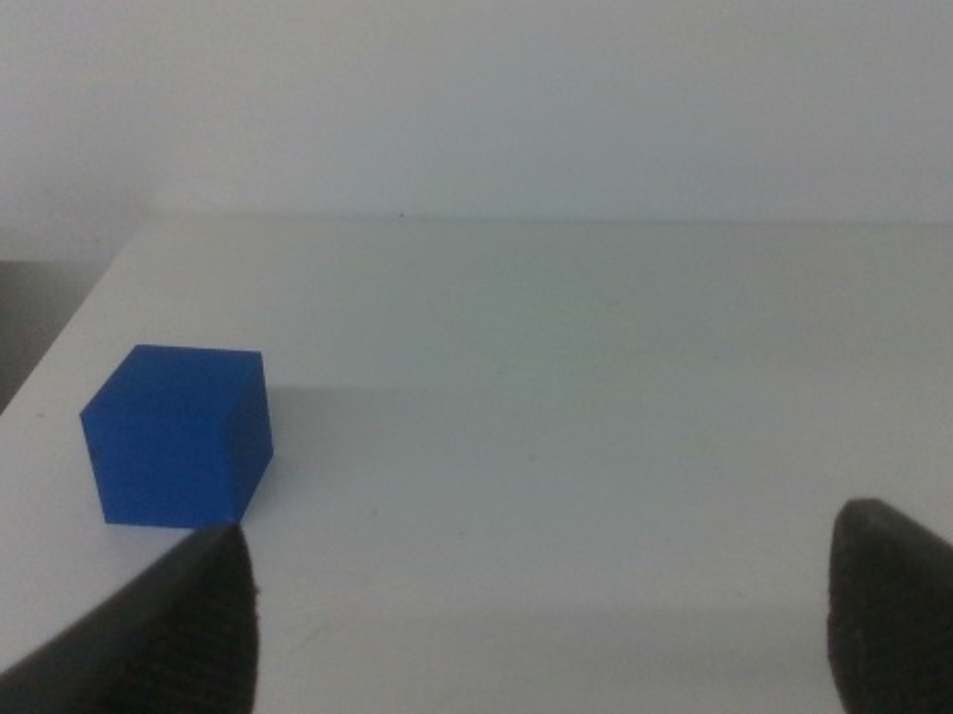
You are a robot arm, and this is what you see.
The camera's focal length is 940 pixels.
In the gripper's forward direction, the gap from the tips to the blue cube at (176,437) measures 20.8cm.
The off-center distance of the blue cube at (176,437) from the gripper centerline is 12.9cm left.
